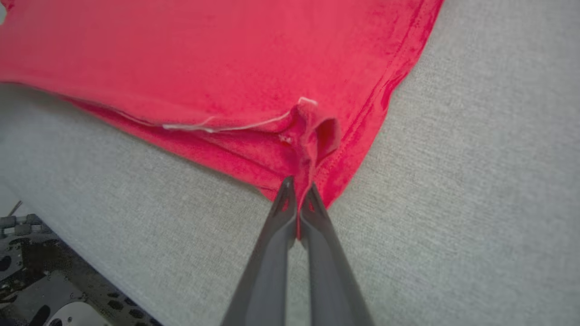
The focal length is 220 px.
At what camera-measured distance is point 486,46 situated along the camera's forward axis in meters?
0.166

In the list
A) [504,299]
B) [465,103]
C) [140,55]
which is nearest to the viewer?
[504,299]

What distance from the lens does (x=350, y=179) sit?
0.453 feet

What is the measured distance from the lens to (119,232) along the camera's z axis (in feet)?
0.498

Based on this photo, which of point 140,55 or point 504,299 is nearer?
point 504,299

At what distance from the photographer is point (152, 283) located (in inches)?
5.56

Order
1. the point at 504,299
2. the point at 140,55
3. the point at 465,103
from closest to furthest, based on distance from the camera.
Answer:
1. the point at 504,299
2. the point at 465,103
3. the point at 140,55

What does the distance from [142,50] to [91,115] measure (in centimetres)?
6.8

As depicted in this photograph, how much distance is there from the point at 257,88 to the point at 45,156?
7.34 inches

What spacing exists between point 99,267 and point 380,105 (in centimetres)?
22.3

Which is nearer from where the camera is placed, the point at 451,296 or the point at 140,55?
the point at 451,296

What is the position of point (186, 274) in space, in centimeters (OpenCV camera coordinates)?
(-6.4, 7.1, 13.8)

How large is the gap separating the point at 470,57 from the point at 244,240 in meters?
0.210

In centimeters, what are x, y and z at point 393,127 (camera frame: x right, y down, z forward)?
(7.0, -2.3, 14.7)

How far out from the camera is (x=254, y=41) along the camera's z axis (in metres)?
0.170

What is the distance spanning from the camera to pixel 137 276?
0.144 m

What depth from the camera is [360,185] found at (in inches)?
5.44

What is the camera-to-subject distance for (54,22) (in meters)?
0.202

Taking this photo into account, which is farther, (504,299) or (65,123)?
(65,123)

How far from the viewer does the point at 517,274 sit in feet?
0.383

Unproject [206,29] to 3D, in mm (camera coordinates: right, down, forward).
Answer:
(-67, -109, 179)

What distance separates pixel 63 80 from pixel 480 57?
336 mm

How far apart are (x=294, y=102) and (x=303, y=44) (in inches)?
1.95
